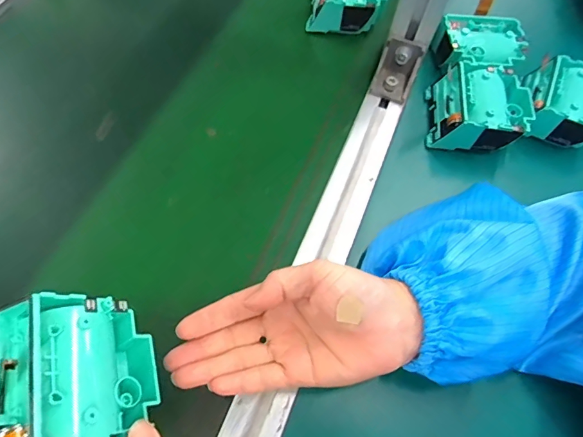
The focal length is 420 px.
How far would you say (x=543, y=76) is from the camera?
40.6cm

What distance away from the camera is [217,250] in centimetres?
33.8

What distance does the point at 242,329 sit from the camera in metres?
0.256

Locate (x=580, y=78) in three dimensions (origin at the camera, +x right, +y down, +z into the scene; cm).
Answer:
(26.2, -12.7, 39.0)

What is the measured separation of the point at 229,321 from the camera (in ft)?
0.836

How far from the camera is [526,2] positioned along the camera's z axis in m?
0.566

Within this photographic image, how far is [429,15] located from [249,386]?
34.5 centimetres

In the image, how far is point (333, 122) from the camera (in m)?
0.412

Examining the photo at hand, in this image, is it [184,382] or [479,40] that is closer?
[184,382]

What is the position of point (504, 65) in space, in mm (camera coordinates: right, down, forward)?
(195, -140, 392)

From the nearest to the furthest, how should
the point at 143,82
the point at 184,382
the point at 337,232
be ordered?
the point at 184,382 → the point at 337,232 → the point at 143,82

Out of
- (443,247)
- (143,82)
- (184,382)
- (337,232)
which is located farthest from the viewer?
(143,82)

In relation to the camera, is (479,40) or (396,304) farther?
(479,40)

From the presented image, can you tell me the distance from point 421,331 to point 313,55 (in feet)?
1.075

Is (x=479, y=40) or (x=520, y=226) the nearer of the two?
(x=520, y=226)

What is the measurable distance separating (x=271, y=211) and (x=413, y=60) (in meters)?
0.204

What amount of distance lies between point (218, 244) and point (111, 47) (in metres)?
0.319

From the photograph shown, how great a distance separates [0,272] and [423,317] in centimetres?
31.2

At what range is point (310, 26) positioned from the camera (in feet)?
1.503

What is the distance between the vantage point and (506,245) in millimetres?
254

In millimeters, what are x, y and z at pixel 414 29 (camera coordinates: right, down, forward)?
(115, -178, 401)

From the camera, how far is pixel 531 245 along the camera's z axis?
0.256m

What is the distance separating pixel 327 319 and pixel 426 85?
29.2 centimetres
